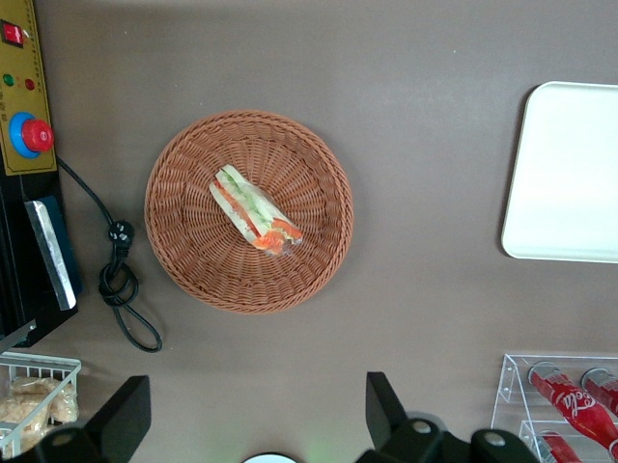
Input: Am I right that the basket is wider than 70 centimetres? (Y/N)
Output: N
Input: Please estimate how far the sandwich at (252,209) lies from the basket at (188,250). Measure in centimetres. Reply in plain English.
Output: Roughly 15.8 centimetres.
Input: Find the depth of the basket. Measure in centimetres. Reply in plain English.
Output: Somewhere near 56.7 centimetres.
